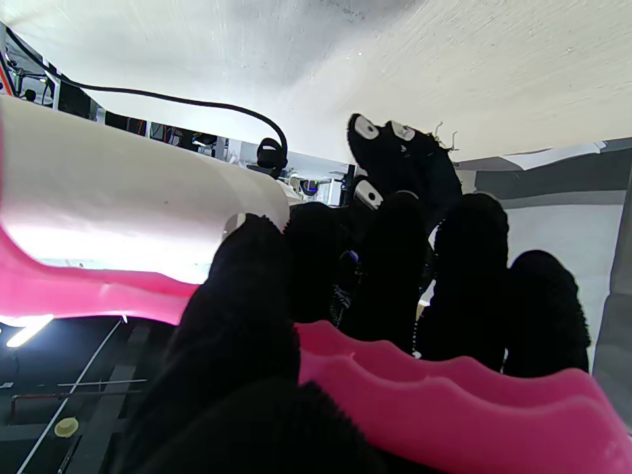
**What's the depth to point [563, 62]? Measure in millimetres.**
275 millimetres

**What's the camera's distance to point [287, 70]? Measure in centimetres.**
41.2 centimetres

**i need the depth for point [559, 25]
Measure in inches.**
9.2 inches

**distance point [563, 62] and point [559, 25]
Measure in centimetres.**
5.4 centimetres

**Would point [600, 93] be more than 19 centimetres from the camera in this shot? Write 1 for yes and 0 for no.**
1

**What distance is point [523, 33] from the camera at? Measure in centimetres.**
25.1 centimetres

